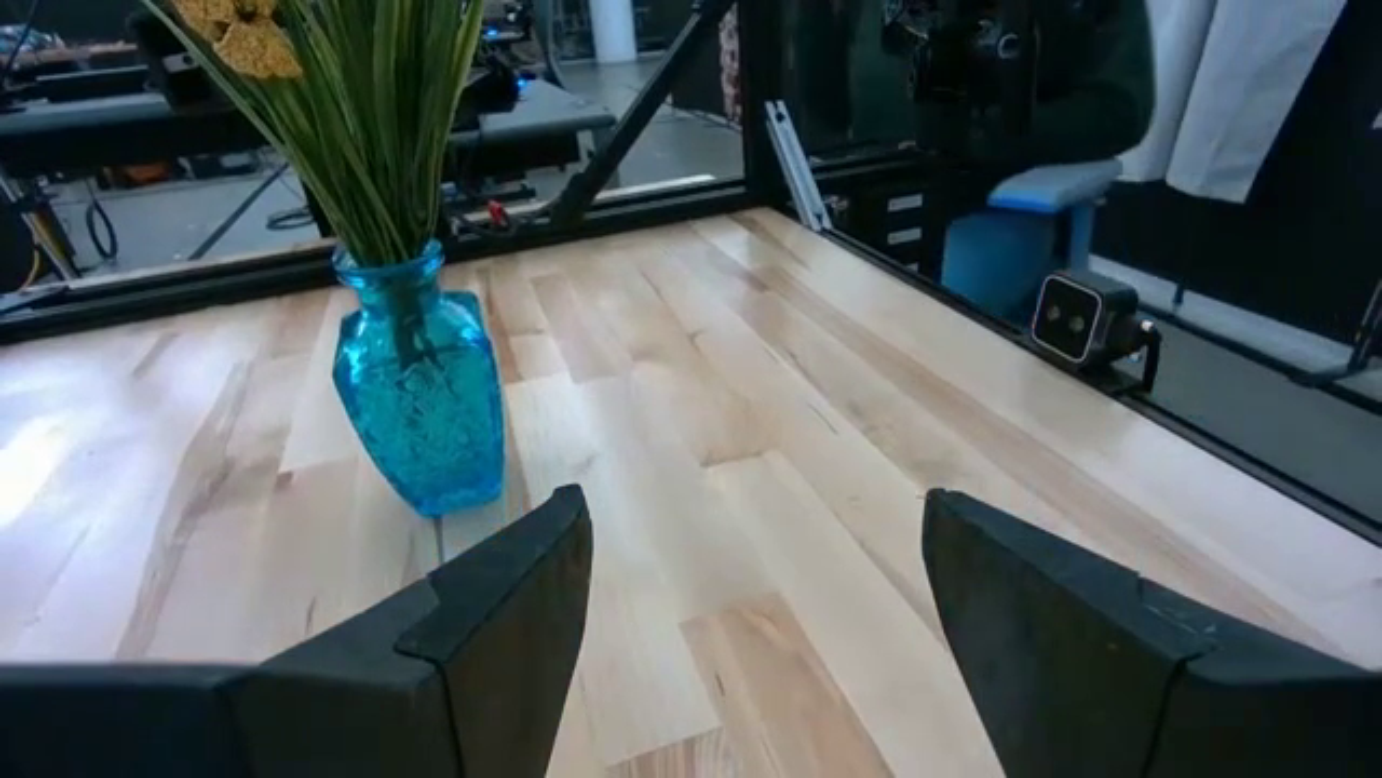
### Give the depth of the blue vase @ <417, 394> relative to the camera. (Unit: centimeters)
I'd estimate 31.0 centimeters.

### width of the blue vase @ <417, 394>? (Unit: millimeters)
Something like 69 millimeters.

